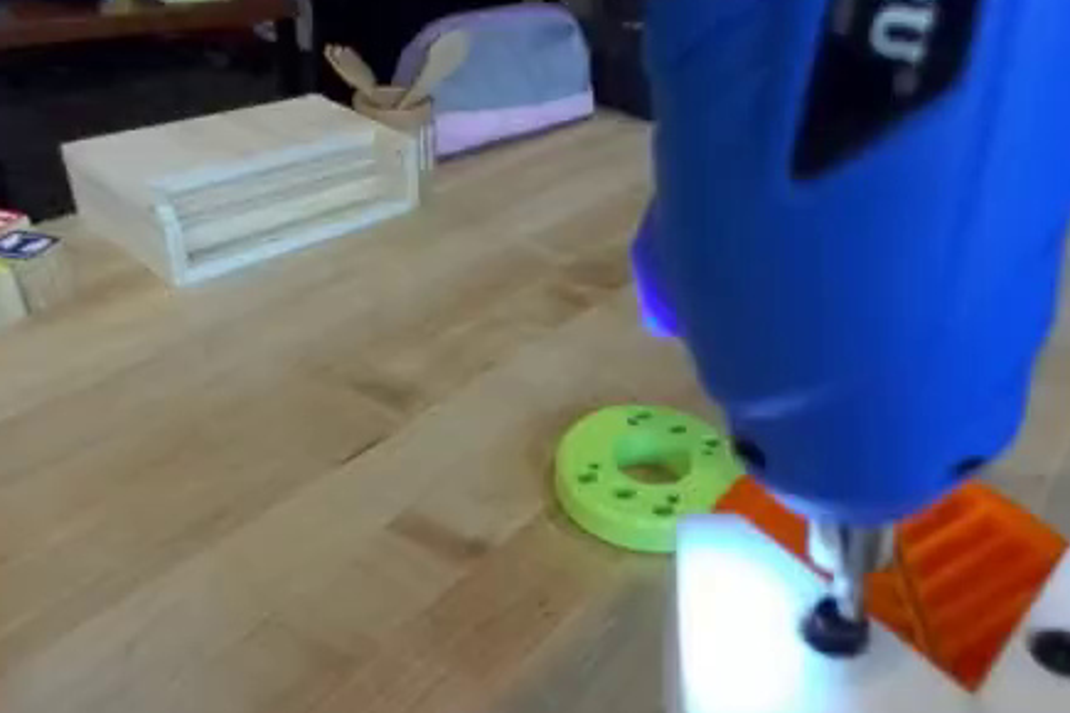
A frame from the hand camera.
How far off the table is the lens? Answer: 288 millimeters
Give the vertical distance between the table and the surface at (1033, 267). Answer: 251 millimeters
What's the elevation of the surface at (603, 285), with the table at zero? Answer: 0 millimeters
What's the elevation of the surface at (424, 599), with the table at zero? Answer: 0 millimeters
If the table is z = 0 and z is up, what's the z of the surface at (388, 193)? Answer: 16 millimeters
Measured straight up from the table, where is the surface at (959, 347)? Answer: 243 millimeters
